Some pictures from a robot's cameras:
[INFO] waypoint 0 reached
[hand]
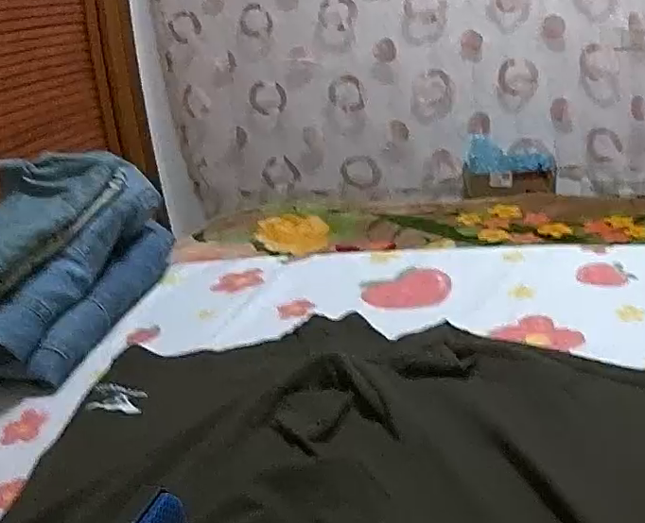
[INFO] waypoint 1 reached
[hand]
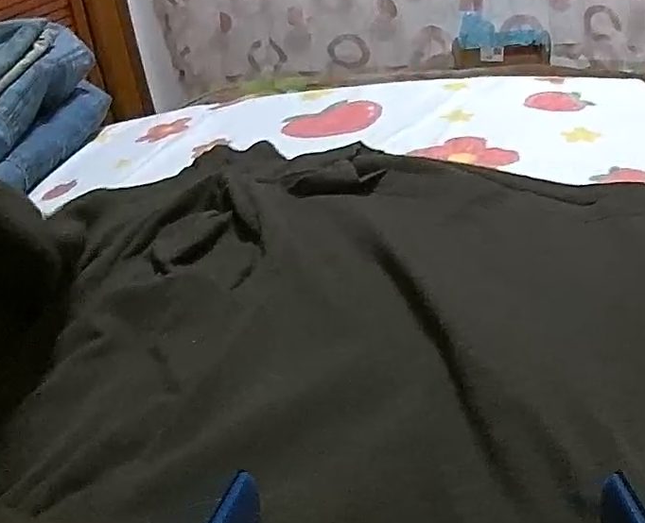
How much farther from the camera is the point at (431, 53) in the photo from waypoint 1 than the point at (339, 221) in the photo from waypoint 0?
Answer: 0.58 m
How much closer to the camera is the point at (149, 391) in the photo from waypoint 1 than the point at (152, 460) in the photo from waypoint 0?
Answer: 0.07 m
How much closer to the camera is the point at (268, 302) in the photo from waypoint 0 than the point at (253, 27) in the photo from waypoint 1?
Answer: 1.70 m
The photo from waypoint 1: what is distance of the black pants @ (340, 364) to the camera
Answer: 0.21 m
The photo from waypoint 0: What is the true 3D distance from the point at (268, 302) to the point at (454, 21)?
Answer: 1.82 m
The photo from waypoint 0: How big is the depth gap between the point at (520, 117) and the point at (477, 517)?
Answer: 1.81 m
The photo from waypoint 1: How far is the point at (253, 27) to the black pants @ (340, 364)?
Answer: 2.21 m
